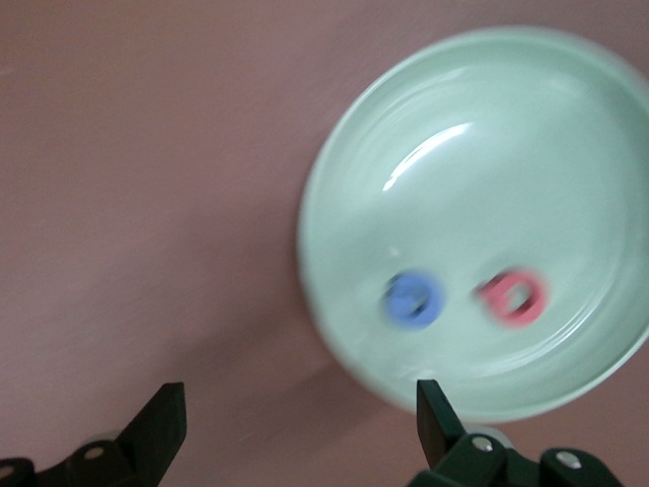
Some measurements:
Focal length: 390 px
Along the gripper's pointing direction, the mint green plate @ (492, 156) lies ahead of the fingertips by 6.1 cm.
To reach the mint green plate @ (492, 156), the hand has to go right.
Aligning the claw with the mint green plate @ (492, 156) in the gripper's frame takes 10.2 cm to the right and 10.2 cm up.
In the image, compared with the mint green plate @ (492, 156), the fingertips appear lower.
